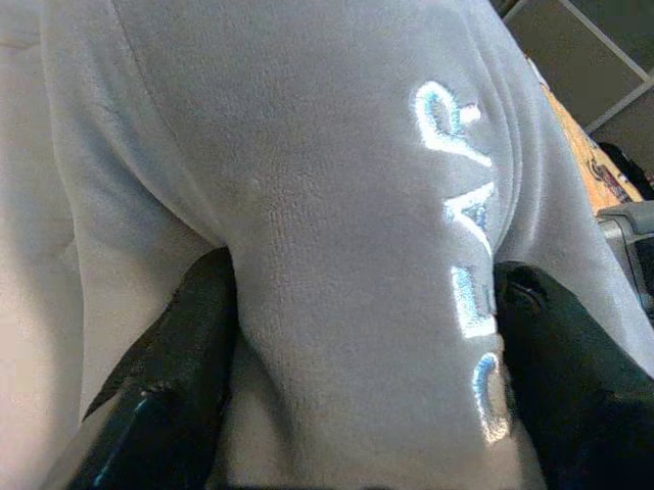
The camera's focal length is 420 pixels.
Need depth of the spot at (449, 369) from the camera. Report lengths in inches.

about 2.7 inches

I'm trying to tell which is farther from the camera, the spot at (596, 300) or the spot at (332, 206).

the spot at (596, 300)

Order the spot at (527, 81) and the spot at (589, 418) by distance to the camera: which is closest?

the spot at (589, 418)

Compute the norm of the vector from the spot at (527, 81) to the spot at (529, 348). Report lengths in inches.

about 2.9 inches

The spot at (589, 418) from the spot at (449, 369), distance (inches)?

about 0.8 inches

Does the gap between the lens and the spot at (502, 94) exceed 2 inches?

yep

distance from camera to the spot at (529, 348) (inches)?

about 3.0 inches

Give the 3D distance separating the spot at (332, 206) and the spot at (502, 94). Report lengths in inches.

about 2.2 inches

